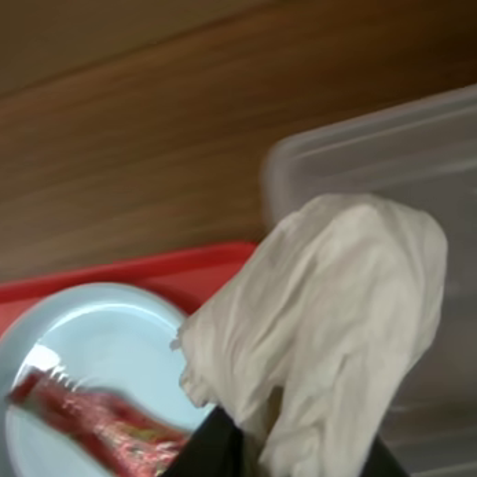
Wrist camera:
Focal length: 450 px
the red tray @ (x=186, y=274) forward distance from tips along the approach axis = 0.22 meters
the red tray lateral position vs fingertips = Left 0.07 meters
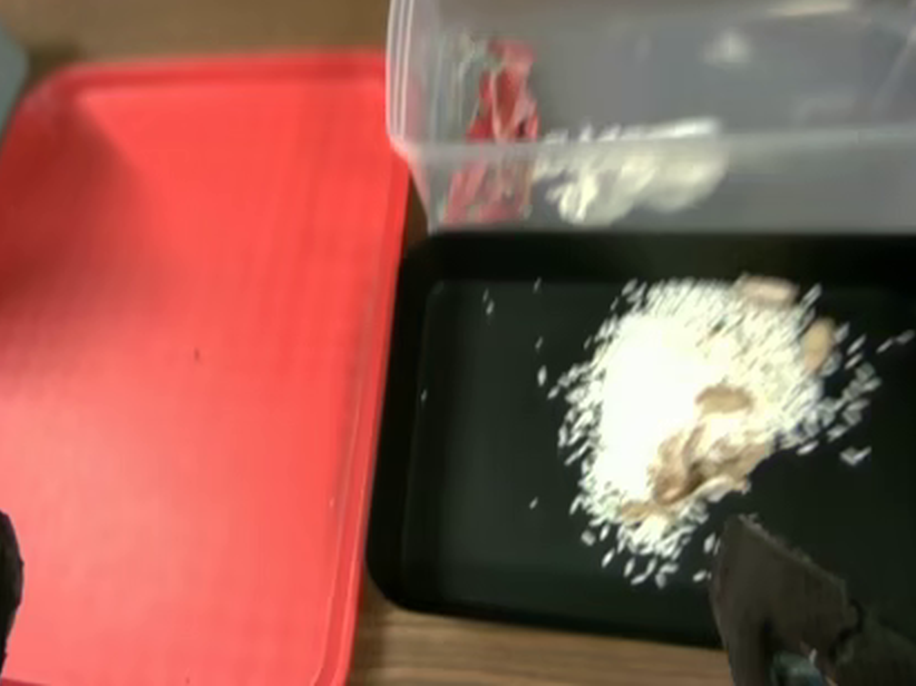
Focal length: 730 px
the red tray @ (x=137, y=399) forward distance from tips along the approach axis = 0.27 meters
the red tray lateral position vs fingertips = Left 0.13 meters
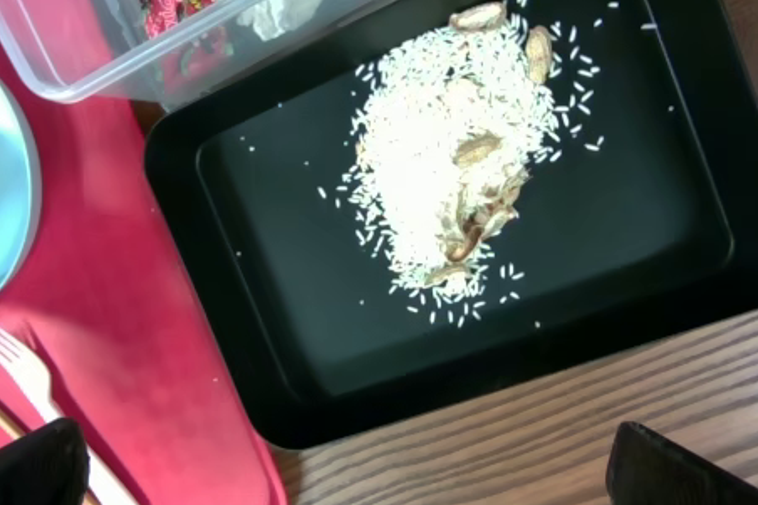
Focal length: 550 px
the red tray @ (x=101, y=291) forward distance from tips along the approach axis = 0.22 meters
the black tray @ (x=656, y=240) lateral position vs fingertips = Right 0.15 meters
